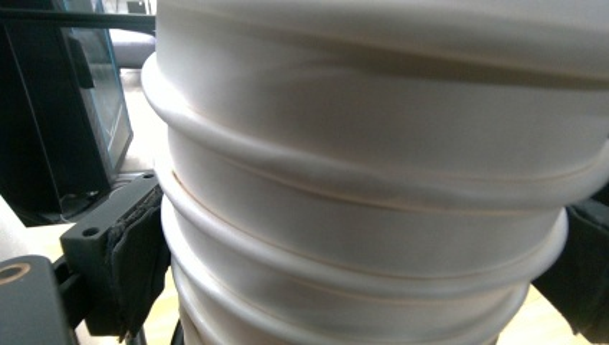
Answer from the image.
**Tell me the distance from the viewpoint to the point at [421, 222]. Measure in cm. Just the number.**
5.1

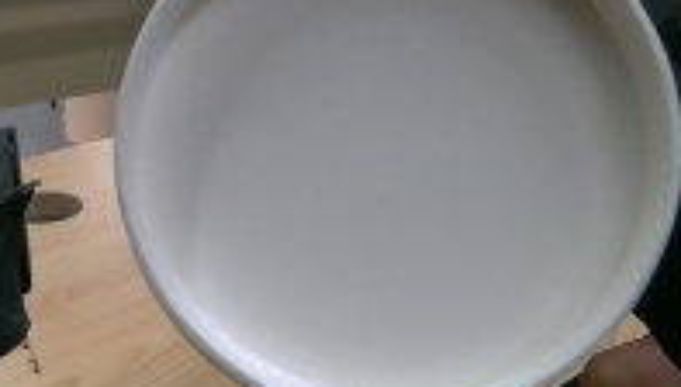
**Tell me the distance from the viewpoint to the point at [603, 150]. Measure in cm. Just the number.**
9.1

